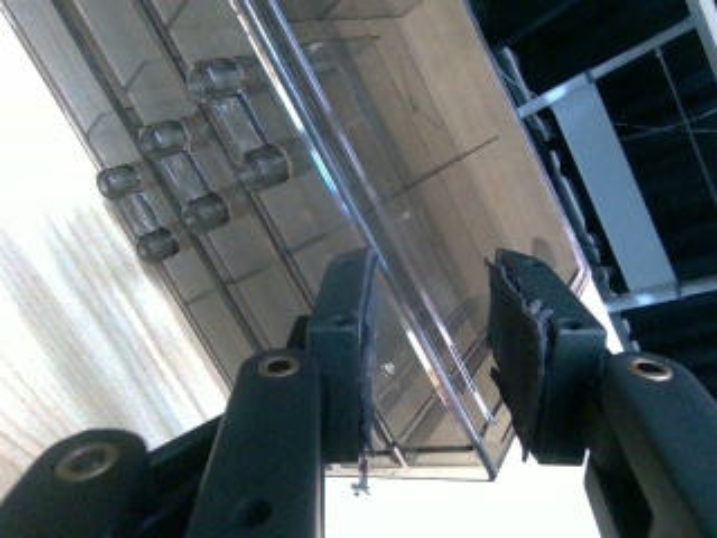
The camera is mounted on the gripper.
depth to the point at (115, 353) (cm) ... 18
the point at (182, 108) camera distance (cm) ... 15
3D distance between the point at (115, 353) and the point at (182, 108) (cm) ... 9
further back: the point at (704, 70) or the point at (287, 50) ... point at (704, 70)
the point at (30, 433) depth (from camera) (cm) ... 15
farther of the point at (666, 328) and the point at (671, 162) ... point at (666, 328)
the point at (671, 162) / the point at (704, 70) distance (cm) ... 31
